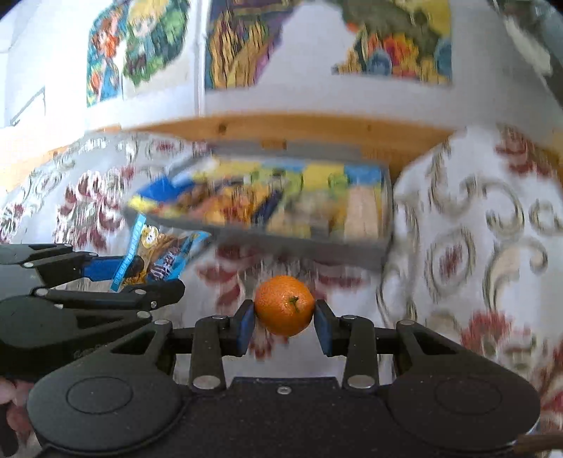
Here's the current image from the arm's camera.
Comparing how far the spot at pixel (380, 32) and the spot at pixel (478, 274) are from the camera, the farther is the spot at pixel (380, 32).
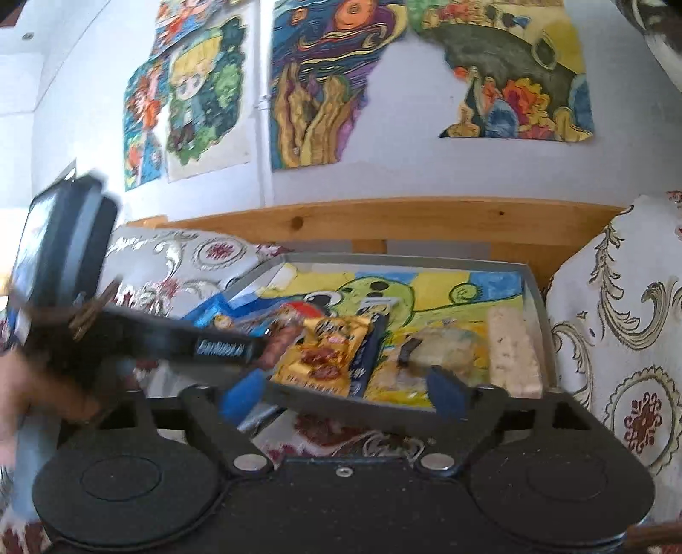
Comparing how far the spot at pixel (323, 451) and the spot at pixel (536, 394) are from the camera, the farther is the spot at pixel (323, 451).
